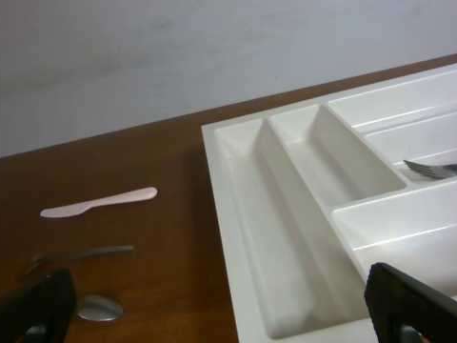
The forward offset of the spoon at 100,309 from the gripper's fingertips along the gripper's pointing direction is 125 mm.
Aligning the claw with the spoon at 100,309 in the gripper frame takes 111 mm to the left and 163 mm down.
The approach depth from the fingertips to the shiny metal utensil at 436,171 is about 235 mm.
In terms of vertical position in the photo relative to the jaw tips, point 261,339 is further down.
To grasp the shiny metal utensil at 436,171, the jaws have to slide right.
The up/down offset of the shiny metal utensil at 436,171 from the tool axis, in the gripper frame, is 77 mm down.
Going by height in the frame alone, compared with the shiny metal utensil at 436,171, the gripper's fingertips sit lower.
